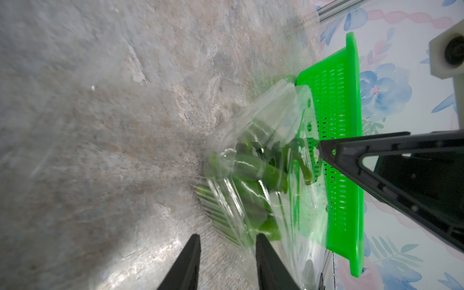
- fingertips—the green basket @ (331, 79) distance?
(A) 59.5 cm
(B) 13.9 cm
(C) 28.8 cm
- C
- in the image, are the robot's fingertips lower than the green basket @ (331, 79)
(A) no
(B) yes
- B
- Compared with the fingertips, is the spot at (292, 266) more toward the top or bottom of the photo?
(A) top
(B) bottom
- B
